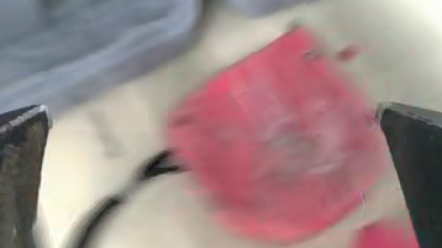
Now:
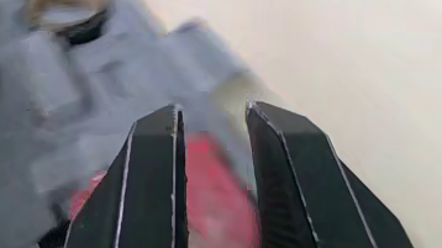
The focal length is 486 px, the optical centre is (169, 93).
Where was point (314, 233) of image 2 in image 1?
on the gripper
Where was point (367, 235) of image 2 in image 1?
on the gripper
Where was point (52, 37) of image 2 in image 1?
out of view
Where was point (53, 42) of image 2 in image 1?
out of view
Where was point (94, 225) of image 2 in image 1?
on the gripper
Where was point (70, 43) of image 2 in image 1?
out of view
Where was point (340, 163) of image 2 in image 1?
on the gripper
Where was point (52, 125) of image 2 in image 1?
out of view
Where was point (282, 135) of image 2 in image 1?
on the gripper
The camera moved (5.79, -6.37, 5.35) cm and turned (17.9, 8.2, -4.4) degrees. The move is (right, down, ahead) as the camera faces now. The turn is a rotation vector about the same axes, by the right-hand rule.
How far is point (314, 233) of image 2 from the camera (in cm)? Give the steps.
In image 1: it moves with the camera, so can't triangulate
Estimated depth ~ 6.1 cm
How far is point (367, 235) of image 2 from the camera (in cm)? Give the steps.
In image 1: it moves with the camera, so can't triangulate
Estimated depth ~ 6.2 cm
